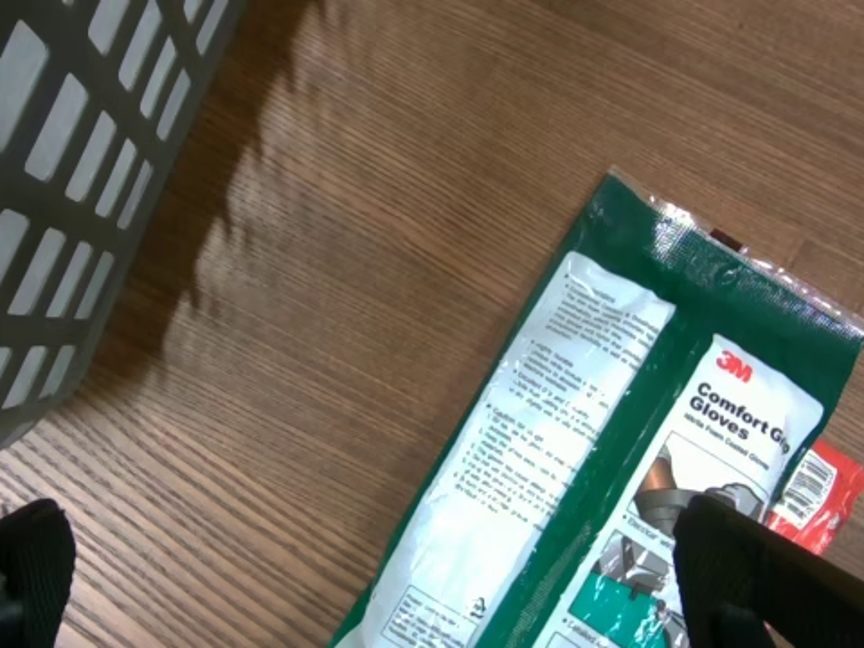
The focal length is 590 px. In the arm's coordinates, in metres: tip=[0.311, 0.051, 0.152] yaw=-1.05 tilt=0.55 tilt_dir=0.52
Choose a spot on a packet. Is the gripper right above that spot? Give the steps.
Packet: at (657, 396)
Where the gripper would land: (373, 435)
Gap right in the image ≈ 0.120 m
Gap up in the image ≈ 0.019 m
Image right, in the arm's axes = (cos(yaw), sin(yaw)) = (cos(-1.05), sin(-1.05)) = (0.498, -0.867)
Image up, in the arm's axes = (-sin(yaw), cos(yaw)) = (0.867, 0.498)
Move = gap right × image right + gap up × image up = 0.120 × (0.498, -0.867) + 0.019 × (0.867, 0.498) = (0.076, -0.095) m
Goal = tip + move = (0.311, 0.051) + (0.076, -0.095) = (0.387, -0.044) m
Length of the move = √(0.076² + (-0.095)²) = 0.122 m
Lined up (within 0.02 m)? 0.122 ≥ 0.02, so no
